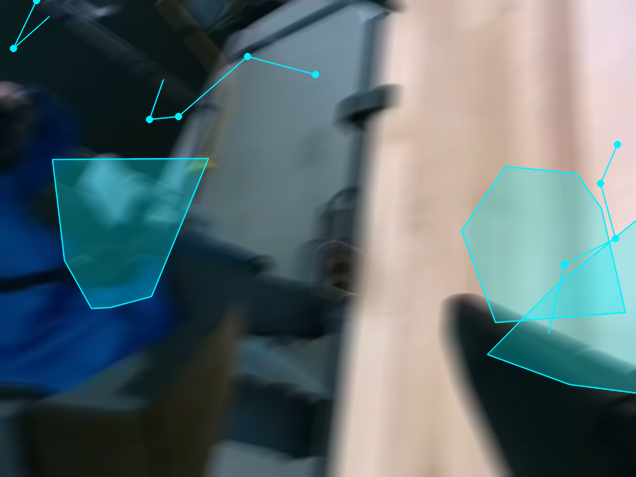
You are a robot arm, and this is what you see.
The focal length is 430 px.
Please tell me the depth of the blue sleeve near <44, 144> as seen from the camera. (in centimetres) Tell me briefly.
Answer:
Estimated at 77.3 cm.
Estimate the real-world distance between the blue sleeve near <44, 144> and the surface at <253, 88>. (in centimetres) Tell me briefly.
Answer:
Roughly 149.3 cm.
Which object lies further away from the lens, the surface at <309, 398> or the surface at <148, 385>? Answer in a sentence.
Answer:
The more distant is the surface at <309, 398>.
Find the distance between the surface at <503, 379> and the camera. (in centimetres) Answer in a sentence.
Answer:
It's roughly 8.2 cm from the lens.
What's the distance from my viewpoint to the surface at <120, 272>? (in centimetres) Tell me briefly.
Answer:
84.7 cm.
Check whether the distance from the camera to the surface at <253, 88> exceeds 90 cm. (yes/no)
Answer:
yes
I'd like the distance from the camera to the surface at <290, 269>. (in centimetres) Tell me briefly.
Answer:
156.3 cm or so.
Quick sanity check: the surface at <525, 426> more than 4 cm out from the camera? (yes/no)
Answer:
yes
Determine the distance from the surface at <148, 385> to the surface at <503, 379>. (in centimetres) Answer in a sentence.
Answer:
They're about 6.4 cm apart.
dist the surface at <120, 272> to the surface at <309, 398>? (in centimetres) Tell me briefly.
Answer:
Roughly 46.0 cm in a straight line.
